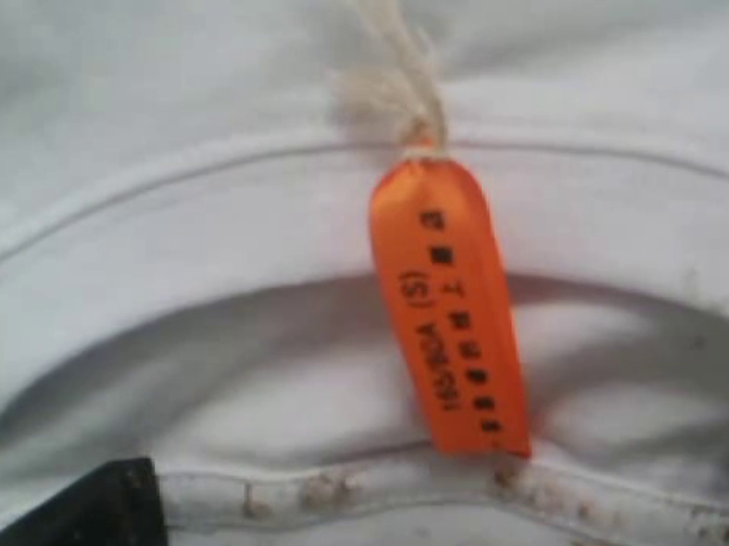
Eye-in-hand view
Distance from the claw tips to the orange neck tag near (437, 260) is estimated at 0.04 meters.
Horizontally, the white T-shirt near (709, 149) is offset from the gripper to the right.
